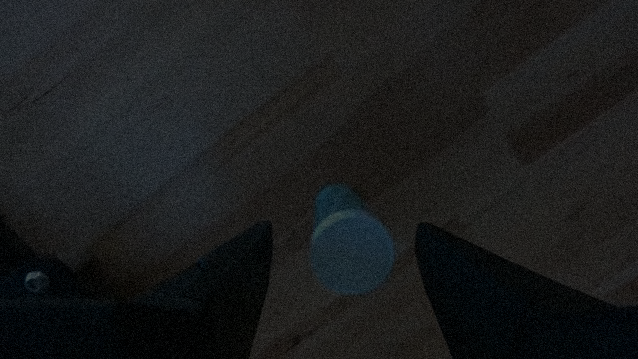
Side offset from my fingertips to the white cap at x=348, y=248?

2 mm to the left.

